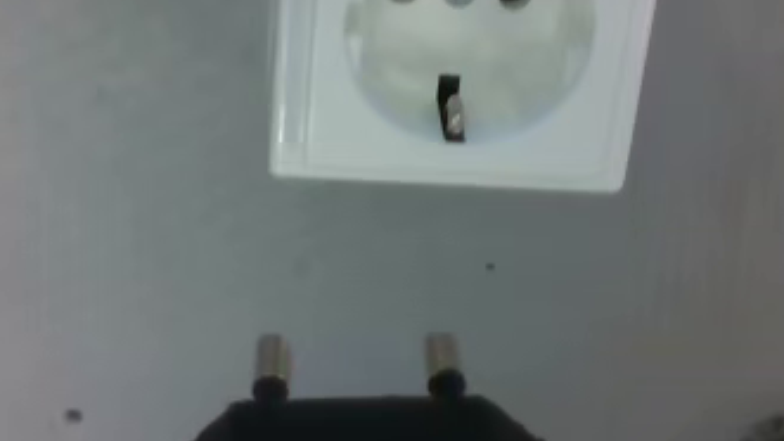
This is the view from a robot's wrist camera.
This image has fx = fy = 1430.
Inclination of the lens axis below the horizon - 61°
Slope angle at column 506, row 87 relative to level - 64°
